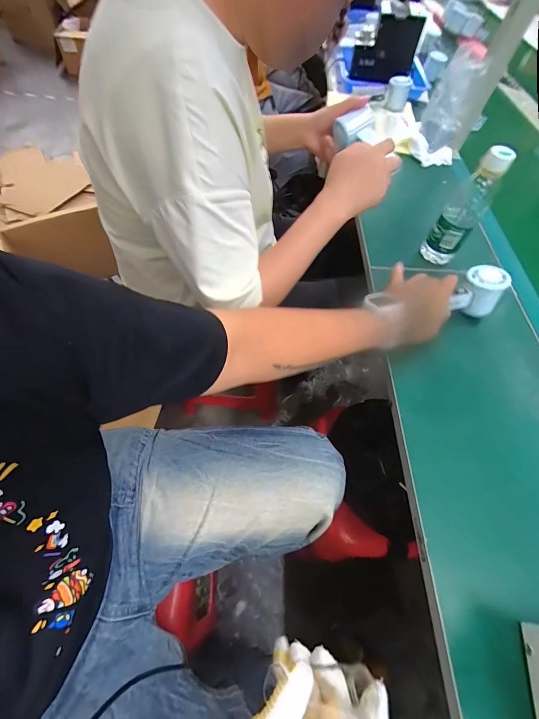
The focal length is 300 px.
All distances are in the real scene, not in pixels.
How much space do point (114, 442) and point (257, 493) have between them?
0.216m

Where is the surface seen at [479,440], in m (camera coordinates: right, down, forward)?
(0.292, 0.113, 0.418)

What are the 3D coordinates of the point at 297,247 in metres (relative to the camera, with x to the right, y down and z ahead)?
(0.043, -0.172, 0.461)

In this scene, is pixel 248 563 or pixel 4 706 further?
pixel 248 563

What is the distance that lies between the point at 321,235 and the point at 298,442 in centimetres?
31.0

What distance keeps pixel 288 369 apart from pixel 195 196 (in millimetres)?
221

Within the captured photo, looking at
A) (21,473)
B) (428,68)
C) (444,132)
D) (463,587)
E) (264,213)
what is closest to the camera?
(21,473)

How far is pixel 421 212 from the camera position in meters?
0.828

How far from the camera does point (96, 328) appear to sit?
0.190 meters

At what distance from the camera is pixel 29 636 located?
23.4cm

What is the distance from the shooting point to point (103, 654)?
13.39 inches

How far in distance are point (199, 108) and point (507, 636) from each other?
588 millimetres

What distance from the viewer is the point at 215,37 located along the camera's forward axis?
328 millimetres

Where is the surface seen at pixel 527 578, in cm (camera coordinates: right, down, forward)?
(27.8, 23.6, 32.3)

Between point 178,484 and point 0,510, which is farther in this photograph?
point 178,484

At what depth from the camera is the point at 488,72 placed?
2.182 ft

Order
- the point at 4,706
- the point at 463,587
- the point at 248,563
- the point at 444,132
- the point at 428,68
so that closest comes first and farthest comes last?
1. the point at 4,706
2. the point at 463,587
3. the point at 444,132
4. the point at 248,563
5. the point at 428,68

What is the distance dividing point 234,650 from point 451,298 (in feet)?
3.066

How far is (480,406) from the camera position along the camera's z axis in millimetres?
442

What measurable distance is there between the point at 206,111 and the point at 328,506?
0.455m

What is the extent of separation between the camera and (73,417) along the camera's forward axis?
0.184 meters

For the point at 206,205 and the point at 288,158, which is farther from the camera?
the point at 288,158

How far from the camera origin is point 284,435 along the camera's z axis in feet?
1.386
